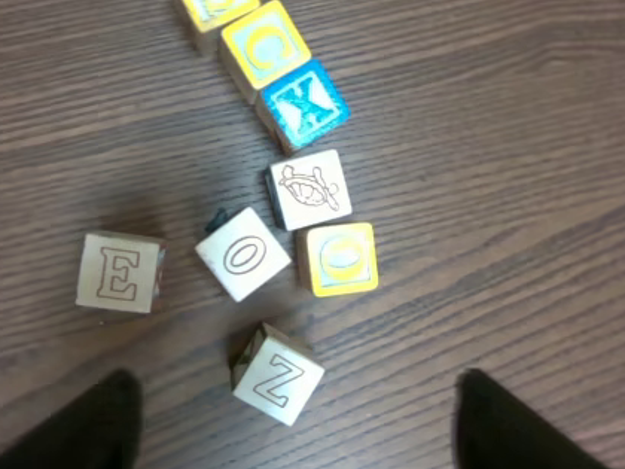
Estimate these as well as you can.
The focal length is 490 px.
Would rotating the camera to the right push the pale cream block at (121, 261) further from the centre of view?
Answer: yes
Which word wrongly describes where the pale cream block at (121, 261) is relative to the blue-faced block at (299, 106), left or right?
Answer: right
